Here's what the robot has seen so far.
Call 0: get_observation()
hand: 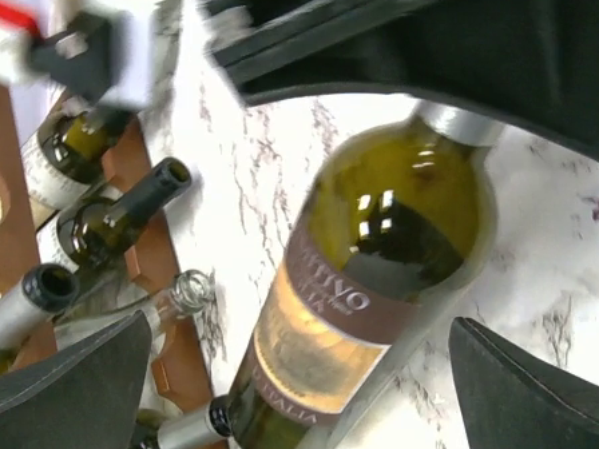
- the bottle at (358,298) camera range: 19.1 centimeters
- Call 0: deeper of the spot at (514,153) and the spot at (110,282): The spot at (110,282)
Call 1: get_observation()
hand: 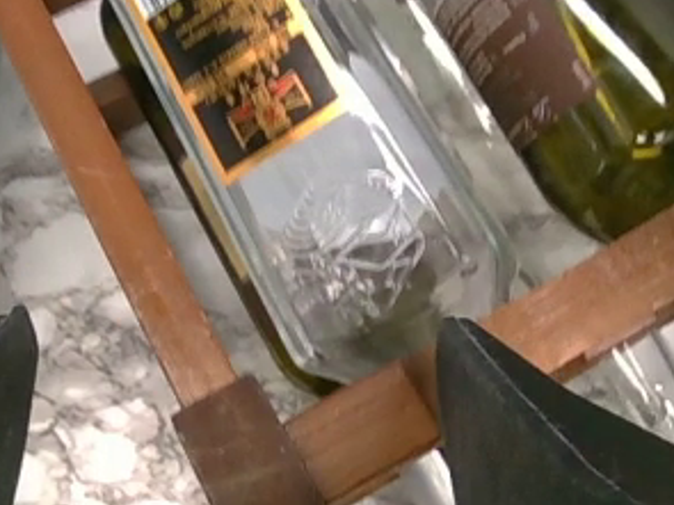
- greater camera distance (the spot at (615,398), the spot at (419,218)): The spot at (615,398)
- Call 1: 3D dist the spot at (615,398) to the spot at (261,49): 24.1 centimeters
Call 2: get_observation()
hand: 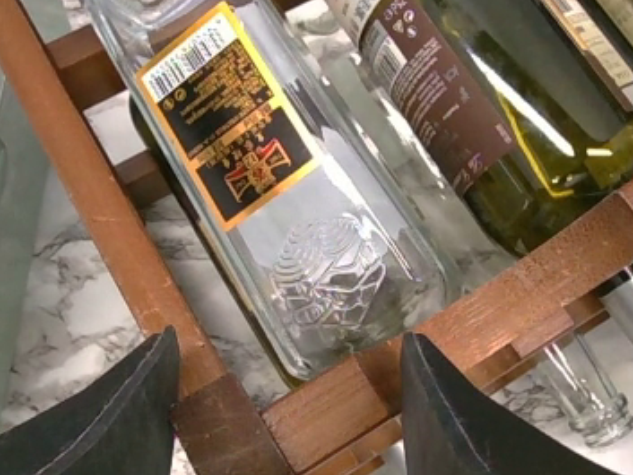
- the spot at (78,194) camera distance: 17.4 centimeters
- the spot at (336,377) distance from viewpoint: 14.1 centimeters
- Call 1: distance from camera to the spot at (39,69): 18.0 centimeters
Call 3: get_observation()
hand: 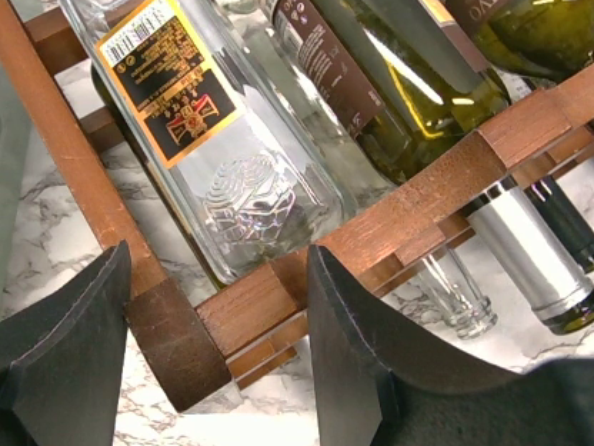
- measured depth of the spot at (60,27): 26.7 centimeters
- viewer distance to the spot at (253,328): 13.7 centimeters
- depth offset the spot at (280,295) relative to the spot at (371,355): 6.1 centimeters
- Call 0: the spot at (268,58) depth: 12.4 centimeters
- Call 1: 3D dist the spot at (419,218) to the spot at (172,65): 8.5 centimeters
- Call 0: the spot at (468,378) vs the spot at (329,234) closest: The spot at (468,378)
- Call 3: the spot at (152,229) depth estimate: 42.0 centimeters
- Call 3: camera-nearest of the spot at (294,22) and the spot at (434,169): The spot at (434,169)
